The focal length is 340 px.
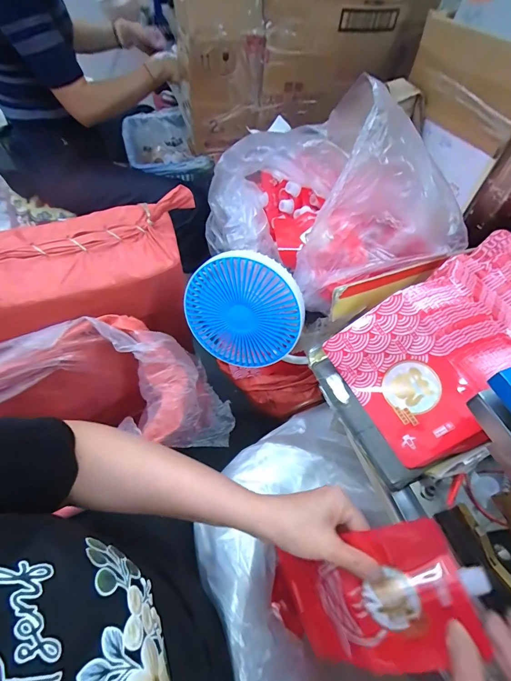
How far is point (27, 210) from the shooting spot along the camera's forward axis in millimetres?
1004

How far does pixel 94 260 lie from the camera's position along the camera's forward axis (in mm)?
551

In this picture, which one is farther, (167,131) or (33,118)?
(167,131)

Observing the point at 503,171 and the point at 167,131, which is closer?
the point at 503,171

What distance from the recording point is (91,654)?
18.3 centimetres

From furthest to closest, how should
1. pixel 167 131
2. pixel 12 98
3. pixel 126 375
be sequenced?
pixel 167 131
pixel 12 98
pixel 126 375

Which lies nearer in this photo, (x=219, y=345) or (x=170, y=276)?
(x=219, y=345)

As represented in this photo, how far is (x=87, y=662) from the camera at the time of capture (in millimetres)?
180

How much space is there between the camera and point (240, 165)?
49.3cm

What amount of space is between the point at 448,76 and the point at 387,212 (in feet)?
1.077

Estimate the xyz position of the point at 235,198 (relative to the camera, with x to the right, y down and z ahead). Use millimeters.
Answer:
(-31, -216, 509)

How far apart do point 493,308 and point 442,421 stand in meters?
0.151

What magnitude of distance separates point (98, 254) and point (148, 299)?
0.107 meters

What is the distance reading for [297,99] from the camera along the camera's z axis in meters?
0.749

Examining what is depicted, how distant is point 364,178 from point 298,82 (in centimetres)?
49.7

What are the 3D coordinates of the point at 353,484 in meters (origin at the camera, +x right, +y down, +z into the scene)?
(0.144, 0.211, 0.491)

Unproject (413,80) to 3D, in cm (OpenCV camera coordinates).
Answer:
(28.1, -46.4, 59.9)

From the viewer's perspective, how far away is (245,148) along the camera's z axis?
487 millimetres

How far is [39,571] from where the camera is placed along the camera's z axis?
189mm

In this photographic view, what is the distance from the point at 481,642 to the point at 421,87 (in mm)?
755

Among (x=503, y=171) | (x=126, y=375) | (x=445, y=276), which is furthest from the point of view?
(x=126, y=375)

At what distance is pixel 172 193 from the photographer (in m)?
0.559

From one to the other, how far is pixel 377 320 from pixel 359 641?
0.327 m
